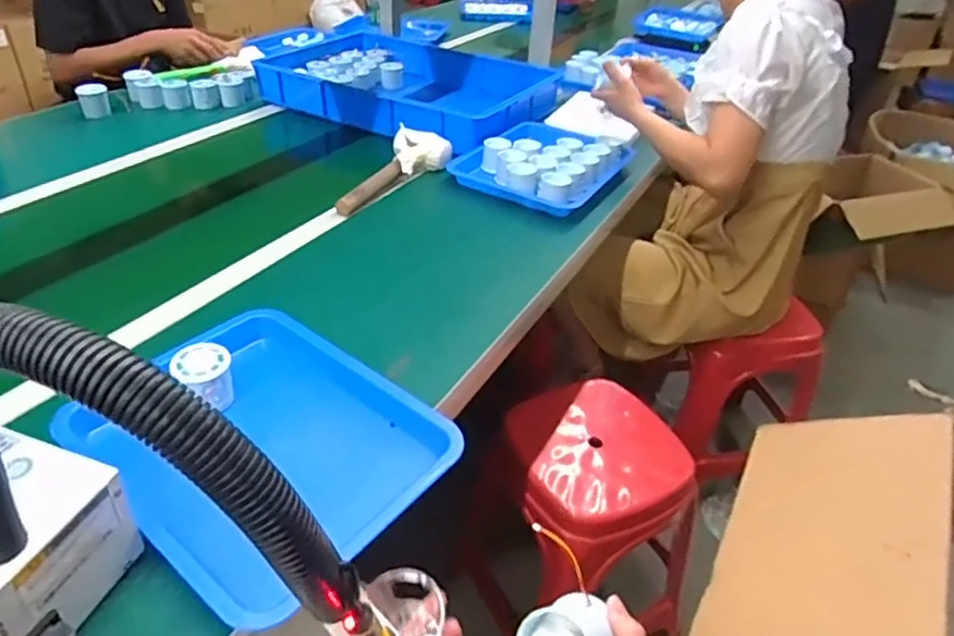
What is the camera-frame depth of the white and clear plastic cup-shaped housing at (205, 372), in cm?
67.1
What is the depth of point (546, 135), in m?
1.18
